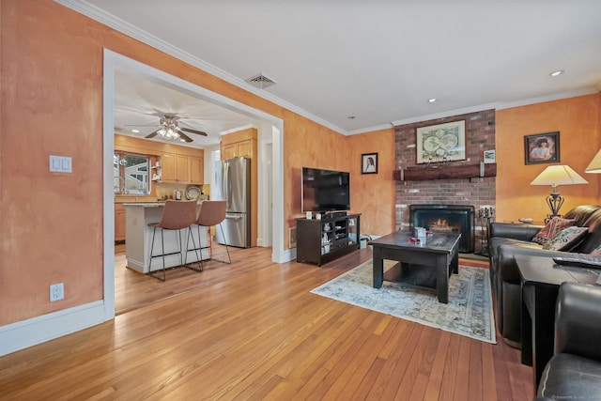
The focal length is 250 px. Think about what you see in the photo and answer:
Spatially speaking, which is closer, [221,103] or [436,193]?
[221,103]

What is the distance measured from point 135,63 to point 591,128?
563 cm

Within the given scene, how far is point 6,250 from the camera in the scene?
157 cm

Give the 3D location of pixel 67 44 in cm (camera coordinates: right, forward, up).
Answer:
(-171, 181, 114)

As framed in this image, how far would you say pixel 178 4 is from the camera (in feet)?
6.21

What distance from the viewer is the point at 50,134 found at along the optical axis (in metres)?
1.74

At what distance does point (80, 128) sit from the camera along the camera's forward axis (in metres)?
1.87

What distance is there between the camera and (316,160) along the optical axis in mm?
4641

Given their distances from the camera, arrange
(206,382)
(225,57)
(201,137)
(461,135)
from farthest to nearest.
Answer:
(201,137), (461,135), (225,57), (206,382)

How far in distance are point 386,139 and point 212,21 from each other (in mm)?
3984

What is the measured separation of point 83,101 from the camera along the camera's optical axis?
188 centimetres

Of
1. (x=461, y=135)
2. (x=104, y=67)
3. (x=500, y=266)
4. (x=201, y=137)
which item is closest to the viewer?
(x=500, y=266)

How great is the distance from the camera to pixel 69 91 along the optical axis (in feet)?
5.96

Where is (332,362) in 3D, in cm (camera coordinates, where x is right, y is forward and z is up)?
(19, 148, -98)

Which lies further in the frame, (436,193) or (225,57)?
(436,193)

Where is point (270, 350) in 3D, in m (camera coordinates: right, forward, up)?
(-0.19, 1.60, -0.97)

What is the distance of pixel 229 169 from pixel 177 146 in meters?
2.26

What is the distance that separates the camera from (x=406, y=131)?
4.80 metres

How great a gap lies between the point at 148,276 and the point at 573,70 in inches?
225

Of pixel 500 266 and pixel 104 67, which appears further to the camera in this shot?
pixel 104 67

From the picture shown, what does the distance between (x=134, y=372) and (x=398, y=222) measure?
458 centimetres

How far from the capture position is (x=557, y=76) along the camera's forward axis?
3.06 meters

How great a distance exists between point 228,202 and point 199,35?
3.44 metres
